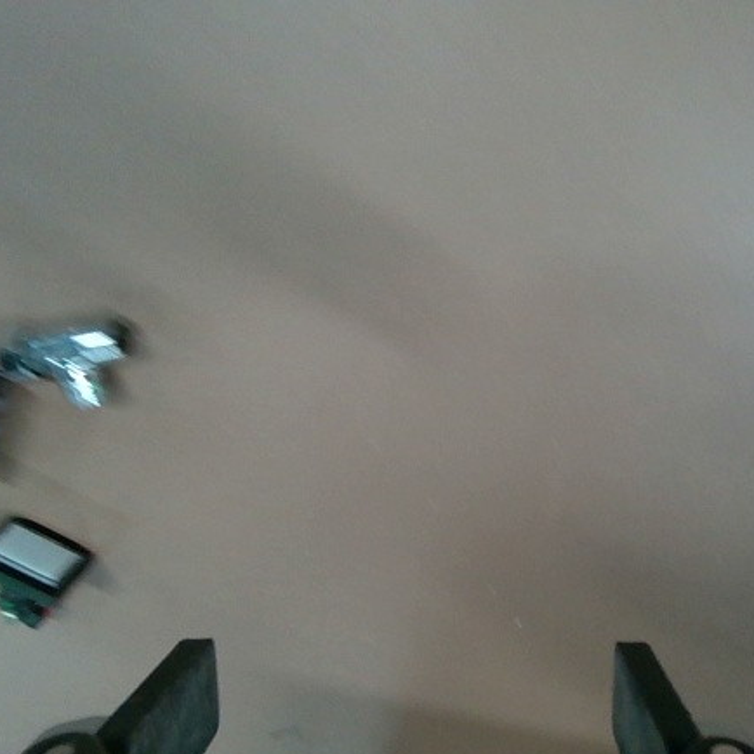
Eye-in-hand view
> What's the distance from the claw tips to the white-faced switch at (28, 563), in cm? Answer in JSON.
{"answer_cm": 29.0}
